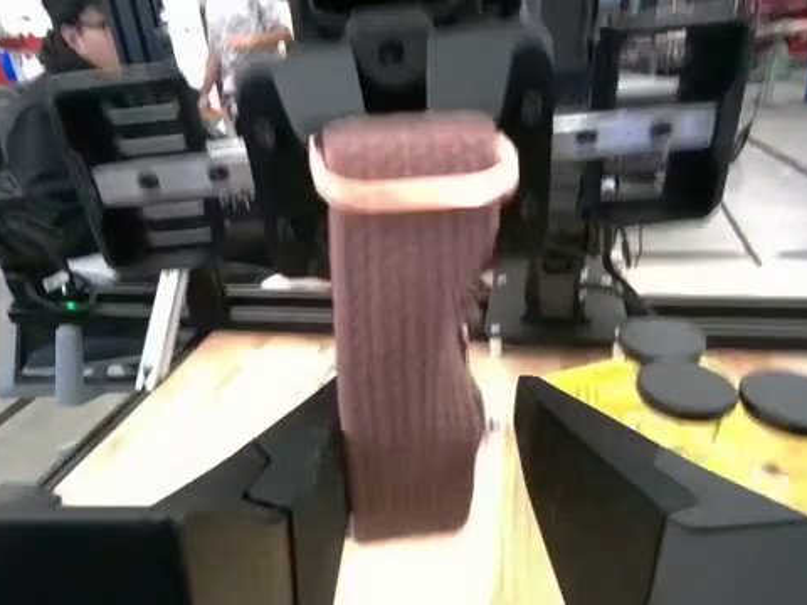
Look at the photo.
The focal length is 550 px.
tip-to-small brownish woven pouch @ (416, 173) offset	7 millimetres left, then 47 millimetres up, then 21 millimetres back.
